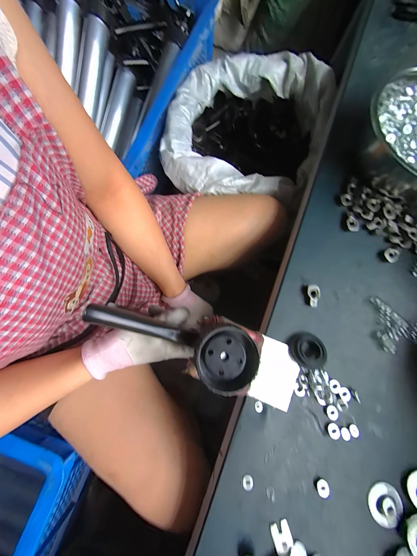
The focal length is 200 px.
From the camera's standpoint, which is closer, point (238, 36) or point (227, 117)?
point (227, 117)

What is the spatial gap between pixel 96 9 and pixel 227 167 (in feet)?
1.60

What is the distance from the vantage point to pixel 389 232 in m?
0.30

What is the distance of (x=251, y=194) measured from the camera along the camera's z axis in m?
0.39

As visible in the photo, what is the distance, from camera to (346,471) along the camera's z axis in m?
0.25

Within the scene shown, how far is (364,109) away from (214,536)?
0.59 metres

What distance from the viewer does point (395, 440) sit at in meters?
0.26

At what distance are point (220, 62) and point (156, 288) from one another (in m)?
0.56

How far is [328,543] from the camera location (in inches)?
9.25

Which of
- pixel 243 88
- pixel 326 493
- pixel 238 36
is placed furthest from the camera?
pixel 238 36

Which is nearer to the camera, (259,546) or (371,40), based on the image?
(259,546)

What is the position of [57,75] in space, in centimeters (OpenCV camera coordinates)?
(-14.4, -19.3, 19.6)

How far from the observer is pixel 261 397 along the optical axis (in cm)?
25.4

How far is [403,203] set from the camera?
0.30 metres

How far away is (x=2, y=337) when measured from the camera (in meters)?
0.18

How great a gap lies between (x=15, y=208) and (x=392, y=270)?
0.43 meters

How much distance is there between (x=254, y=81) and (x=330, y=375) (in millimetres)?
620

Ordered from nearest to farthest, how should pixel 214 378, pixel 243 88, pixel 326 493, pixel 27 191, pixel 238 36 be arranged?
pixel 27 191 < pixel 214 378 < pixel 326 493 < pixel 243 88 < pixel 238 36

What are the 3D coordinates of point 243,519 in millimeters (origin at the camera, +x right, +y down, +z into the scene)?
(40, 274, 232)

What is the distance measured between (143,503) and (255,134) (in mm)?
766

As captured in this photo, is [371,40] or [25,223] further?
[371,40]

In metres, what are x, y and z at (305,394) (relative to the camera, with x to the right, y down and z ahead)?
(0.121, 0.146, 0.257)

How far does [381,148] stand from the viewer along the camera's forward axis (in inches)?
11.33
